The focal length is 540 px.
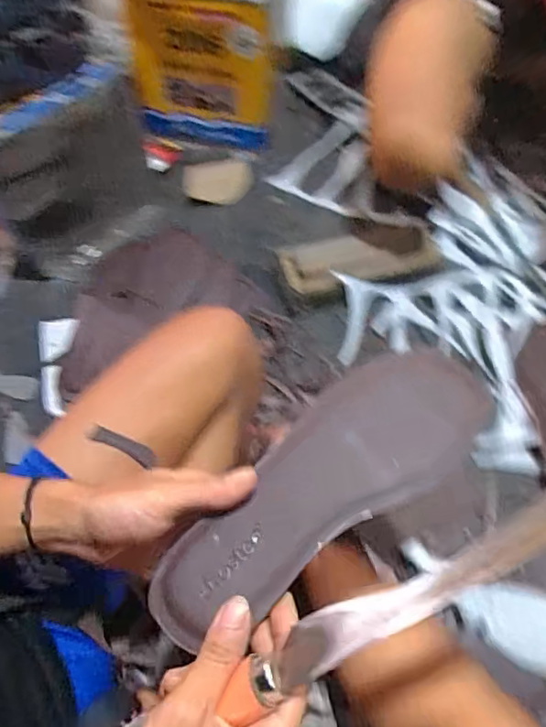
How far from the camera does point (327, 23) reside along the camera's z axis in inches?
47.19

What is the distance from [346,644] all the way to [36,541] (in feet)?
0.685

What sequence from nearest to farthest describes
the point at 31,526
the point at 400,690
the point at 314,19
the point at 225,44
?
1. the point at 31,526
2. the point at 400,690
3. the point at 225,44
4. the point at 314,19

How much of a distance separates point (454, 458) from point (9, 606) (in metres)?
0.335

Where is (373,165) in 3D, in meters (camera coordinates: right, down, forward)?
(0.170, -0.336, 0.916)

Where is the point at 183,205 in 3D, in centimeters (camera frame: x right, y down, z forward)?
(-15.1, -26.7, 91.2)

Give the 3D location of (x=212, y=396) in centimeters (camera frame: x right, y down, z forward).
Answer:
(-5.7, 3.1, 50.7)

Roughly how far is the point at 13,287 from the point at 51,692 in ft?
2.073

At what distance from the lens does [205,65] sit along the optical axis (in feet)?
2.947

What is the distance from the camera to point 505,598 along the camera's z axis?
57.9cm

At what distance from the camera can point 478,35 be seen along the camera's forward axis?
2.222 feet

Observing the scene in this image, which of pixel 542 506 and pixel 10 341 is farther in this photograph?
pixel 10 341

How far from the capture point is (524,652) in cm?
55.3

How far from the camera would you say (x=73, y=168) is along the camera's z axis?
81.7 centimetres

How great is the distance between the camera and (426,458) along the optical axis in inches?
13.43

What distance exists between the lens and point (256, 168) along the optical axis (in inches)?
38.09

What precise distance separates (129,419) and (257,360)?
0.131 meters

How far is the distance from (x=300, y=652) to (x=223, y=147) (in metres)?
0.891

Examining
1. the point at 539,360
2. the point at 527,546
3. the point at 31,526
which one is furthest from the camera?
the point at 539,360

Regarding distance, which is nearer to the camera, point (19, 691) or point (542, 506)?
point (19, 691)

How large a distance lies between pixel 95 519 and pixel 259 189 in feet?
2.406

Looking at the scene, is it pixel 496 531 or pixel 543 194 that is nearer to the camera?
pixel 496 531

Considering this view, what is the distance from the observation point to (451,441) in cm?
34.0
